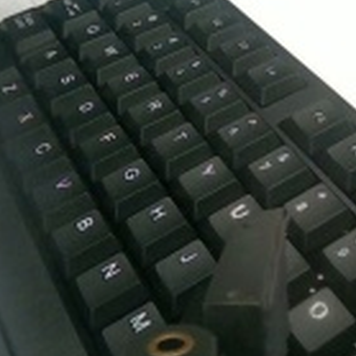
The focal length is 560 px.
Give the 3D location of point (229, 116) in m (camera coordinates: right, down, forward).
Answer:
(0.017, -0.020, 0.185)

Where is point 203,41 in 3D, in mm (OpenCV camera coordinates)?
(11, -50, 215)

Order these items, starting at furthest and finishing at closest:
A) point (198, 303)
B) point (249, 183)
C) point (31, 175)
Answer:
1. point (31, 175)
2. point (249, 183)
3. point (198, 303)

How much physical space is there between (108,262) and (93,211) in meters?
0.02

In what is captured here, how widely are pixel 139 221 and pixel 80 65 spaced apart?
0.09 meters

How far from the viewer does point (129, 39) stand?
22.8cm

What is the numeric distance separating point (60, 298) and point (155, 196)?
0.128ft

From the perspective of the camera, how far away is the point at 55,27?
0.24 metres

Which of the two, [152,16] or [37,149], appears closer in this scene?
[37,149]

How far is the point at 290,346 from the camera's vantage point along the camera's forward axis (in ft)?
0.42

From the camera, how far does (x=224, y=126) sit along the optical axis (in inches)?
7.29

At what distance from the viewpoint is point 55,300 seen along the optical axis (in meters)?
0.15

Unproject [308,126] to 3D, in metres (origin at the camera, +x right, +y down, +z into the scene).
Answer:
(0.040, -0.016, 0.171)

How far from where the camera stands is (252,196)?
16.6 cm

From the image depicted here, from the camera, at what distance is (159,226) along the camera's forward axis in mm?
160

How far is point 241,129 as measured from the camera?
0.18 m

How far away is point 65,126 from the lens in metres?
0.20

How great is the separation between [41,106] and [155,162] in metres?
0.06

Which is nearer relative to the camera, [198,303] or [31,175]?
[198,303]

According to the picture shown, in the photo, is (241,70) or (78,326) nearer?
(78,326)

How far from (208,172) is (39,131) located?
0.06 m

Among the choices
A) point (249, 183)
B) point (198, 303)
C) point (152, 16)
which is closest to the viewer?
point (198, 303)
